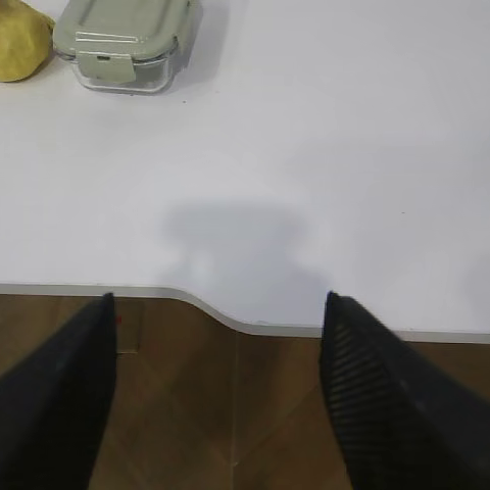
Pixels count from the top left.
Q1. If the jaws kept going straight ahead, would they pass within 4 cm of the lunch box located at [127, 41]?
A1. No.

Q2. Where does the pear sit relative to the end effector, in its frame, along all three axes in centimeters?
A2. 17.4 cm to the left, then 4.0 cm up, then 35.2 cm forward.

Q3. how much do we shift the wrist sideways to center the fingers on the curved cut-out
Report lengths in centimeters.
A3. 1.8 cm to the right.

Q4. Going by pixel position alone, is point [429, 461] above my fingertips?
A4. No.

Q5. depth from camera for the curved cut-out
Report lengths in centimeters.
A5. 32.3 cm.

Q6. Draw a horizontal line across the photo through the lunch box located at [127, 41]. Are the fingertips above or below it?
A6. Below.

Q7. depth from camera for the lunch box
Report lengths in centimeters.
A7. 39.3 cm.

